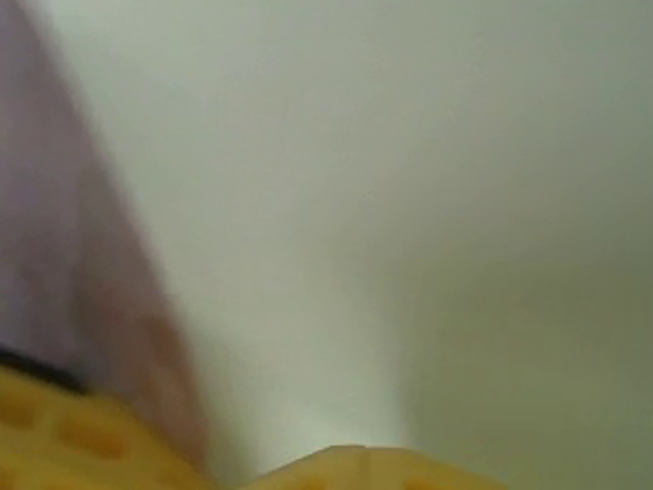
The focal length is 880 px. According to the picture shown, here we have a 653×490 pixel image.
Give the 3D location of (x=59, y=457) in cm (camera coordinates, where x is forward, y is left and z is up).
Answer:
(11.9, 3.5, -2.8)

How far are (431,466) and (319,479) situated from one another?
0.01 meters

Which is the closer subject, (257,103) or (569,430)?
(569,430)

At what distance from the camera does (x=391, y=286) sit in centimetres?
10.4

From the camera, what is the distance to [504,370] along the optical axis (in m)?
0.10

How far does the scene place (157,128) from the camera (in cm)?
12.6

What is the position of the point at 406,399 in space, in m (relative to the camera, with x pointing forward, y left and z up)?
(0.105, -0.010, -0.018)

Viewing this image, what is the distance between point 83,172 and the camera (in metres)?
0.14

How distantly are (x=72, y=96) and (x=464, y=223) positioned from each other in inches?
2.87

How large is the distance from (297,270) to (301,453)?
0.98 inches

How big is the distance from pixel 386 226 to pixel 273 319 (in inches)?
0.94

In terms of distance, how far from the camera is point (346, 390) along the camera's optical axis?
111 millimetres

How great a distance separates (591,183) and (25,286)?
0.352 ft

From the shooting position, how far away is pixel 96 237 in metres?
0.14

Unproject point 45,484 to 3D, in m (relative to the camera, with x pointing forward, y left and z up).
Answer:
(0.114, 0.035, -0.030)

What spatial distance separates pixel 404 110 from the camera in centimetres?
9.8

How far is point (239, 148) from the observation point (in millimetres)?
116

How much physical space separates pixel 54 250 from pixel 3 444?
4.0 centimetres

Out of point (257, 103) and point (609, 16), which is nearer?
point (609, 16)

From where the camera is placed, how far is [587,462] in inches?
3.59

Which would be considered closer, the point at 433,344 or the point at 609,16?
the point at 609,16
